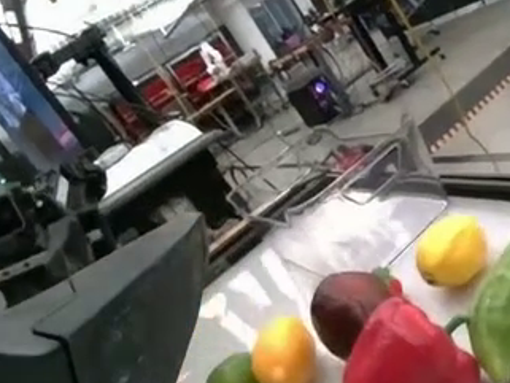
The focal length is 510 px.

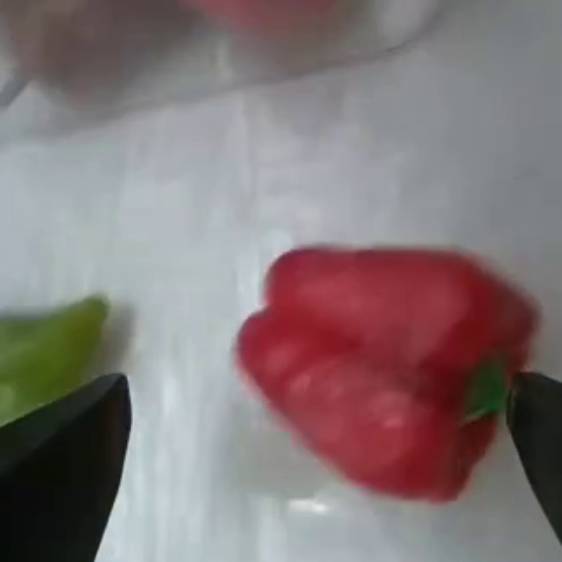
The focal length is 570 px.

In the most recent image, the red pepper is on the right.
